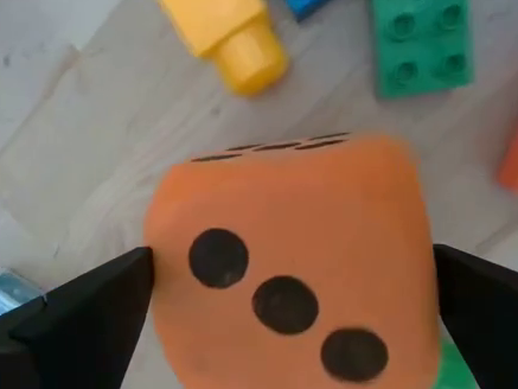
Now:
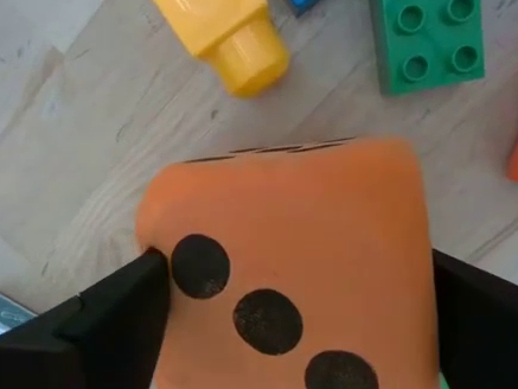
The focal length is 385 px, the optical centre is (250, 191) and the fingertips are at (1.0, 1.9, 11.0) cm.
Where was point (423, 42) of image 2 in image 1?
[414, 48]
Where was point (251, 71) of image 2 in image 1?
[250, 72]
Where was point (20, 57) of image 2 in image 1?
[42, 53]
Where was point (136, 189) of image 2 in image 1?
[143, 179]
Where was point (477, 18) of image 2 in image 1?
[467, 27]
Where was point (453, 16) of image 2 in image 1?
[443, 25]
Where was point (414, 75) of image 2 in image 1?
[404, 80]
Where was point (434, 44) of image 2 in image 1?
[424, 51]
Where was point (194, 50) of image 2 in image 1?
[197, 51]
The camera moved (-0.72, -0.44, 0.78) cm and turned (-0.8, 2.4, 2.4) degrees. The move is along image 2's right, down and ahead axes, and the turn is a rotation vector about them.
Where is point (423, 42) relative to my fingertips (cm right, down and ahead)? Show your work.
In image 1: (414, 48)
Lens distortion: small
Without the rotation = (414, 48) rotated by (0.8, -2.4, -2.4) degrees = (390, 38)
Shift in x = 390 − 423 = -33 px
Pixels from centre = 390 − 250 = 140 px
Depth = (focal length × move right − pixels from centre × move ahead) ÷ shift = (385 × (-0.72) − 140 × 0.78) ÷ (-33) = (-277.2 − 109.2) ÷ (-33) = -386.4 ÷ (-33) = 11.7 cm
Right of the camera = (x − centre x) × depth ÷ focal length = (423 − 250) × 11.7 ÷ 385 = 5.3 cm
Down from the camera = (y − centre y) × depth ÷ focal length = (42 − 191) × 11.7 ÷ 385 = -4.5 cm
Offset = (right, down, depth) − fingertips = (5.3, -4.5, 11.7) − (1.0, 1.9, 11.0) = (4.3, -6.4, 0.7) cm
Would the fingertips close on that exact spot? no
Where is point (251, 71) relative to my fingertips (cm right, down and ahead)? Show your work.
In image 1: (250, 72)
Lens distortion: small
Without the rotation = (250, 72) rotated by (0.8, -2.4, -2.4) degrees = (229, 66)
Shift in x = 229 − 251 = -22 px
Pixels from centre = 229 − 250 = -21 px
Depth = (focal length × move right − pixels from centre × move ahead) ÷ shift = (385 × (-0.72) − (-21) × 0.78) ÷ (-22) = (-277.2 − (-16.38)) ÷ (-22) = -260.82 ÷ (-22) = 11.9 cm
Right of the camera = (x − centre x) × depth ÷ focal length = (251 − 250) × 11.9 ÷ 385 = 0.0 cm
Down from the camera = (y − centre y) × depth ÷ focal length = (71 − 191) × 11.9 ÷ 385 = -3.7 cm
Offset = (right, down, depth) − fingertips = (0.0, -3.7, 11.9) − (1.0, 1.9, 11.0) = (-1.0, -5.6, 0.9) cm
Would the fingertips close on that exact spot? no
